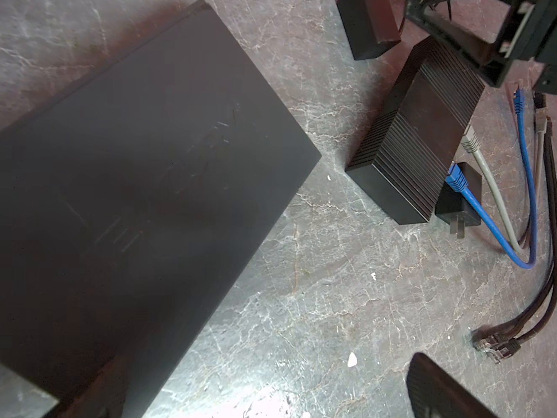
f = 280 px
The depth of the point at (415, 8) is 20.2 cm.
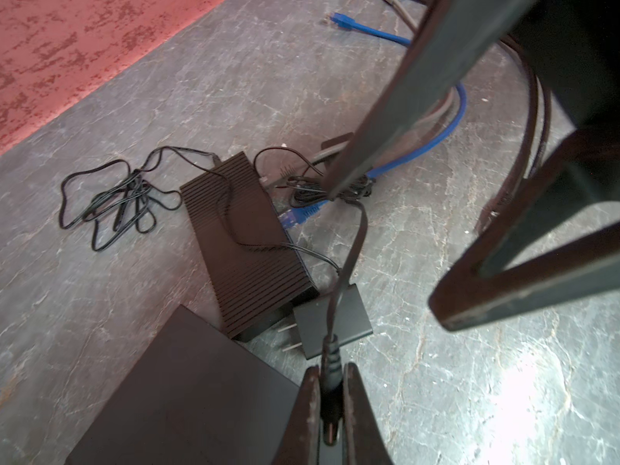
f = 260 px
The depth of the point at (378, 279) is 21.5 cm.
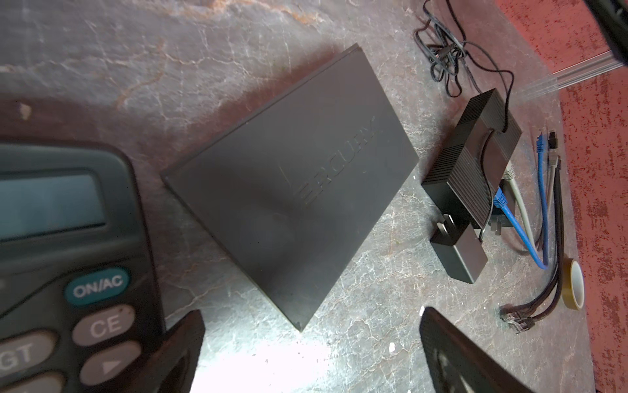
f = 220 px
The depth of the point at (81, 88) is 10.4 cm.
